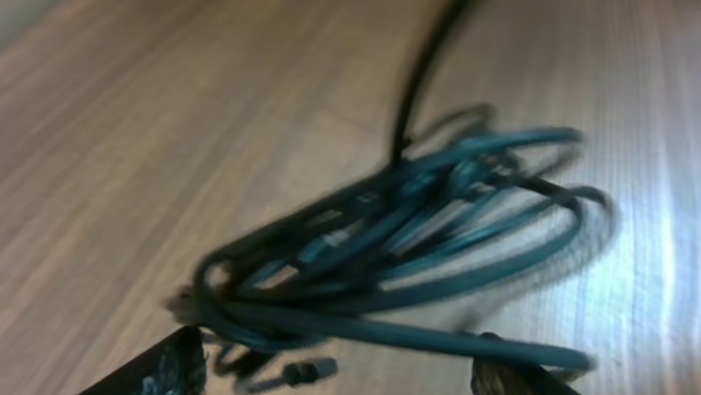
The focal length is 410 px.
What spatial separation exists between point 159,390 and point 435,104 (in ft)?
1.24

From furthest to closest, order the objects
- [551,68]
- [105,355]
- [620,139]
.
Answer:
1. [551,68]
2. [620,139]
3. [105,355]

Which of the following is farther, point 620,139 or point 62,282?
point 620,139

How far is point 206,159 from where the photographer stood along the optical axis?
1.104ft

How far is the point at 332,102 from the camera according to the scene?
38.9 centimetres

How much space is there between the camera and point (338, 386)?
0.860 ft

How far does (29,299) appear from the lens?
26.2cm

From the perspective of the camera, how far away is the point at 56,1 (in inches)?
16.04

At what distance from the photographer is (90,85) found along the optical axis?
0.36m

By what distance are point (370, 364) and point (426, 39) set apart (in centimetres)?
34.8

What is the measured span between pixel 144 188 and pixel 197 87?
0.11 meters

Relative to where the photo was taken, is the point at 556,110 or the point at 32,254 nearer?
the point at 32,254

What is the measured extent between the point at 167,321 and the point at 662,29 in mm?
663

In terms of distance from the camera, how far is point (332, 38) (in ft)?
1.43

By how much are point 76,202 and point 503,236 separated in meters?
0.34

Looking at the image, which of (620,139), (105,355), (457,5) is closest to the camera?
(105,355)

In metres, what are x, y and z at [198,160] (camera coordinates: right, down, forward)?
(-0.125, -0.030, 0.335)

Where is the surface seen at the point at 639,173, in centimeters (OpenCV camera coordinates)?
(28.1, -2.3, 39.8)

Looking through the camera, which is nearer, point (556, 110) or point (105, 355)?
point (105, 355)

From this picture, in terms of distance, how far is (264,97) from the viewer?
380 millimetres

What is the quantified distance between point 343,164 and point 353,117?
55 millimetres

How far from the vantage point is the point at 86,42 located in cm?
38.5

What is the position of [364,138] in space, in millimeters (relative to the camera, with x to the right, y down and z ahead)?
(13, -53, 372)
